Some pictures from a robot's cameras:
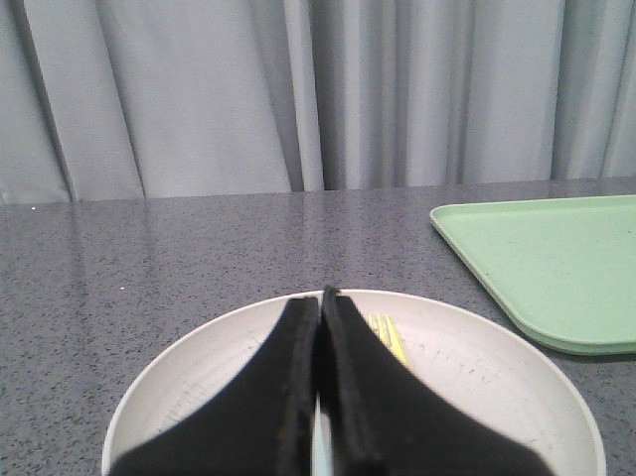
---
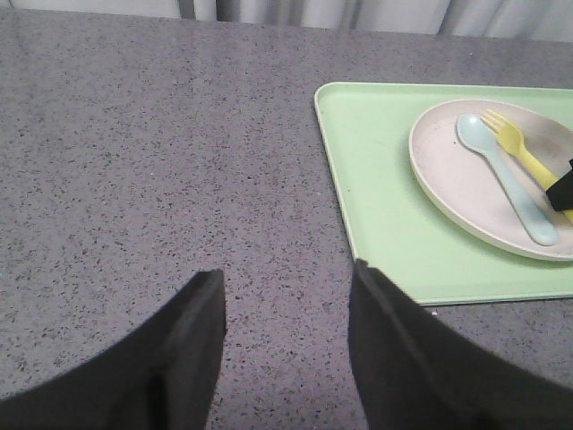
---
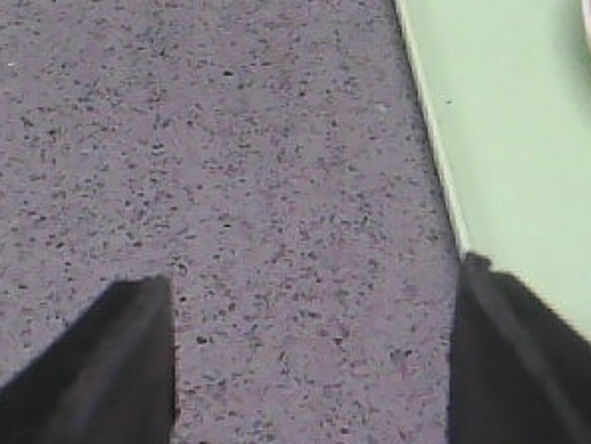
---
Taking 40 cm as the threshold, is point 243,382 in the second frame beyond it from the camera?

no

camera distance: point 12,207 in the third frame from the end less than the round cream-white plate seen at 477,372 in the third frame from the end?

no

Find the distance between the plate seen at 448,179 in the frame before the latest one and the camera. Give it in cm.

41.5

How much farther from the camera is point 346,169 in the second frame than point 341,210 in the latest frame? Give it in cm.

5.5

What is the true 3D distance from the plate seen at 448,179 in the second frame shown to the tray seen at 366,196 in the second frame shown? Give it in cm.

8.6

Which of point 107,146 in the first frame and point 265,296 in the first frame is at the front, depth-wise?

point 265,296 in the first frame

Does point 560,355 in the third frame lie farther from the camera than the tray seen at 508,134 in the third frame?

no

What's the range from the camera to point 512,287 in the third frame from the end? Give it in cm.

35.9

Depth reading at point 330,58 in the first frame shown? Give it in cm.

63.1

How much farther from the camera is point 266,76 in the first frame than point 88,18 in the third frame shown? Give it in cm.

22.9

